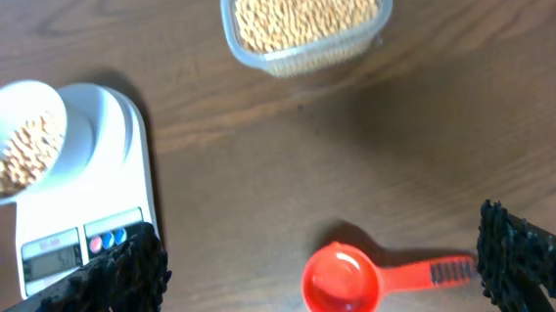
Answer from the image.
Between the bowl @ (31, 100) and the scoop @ (347, 284), which lies closer to the gripper fingers?
scoop
Would you say the scale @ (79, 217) is left or right of the gripper?
left
Is the gripper going to be short of the scale even after moving 8 centimeters in the direction it points?
yes
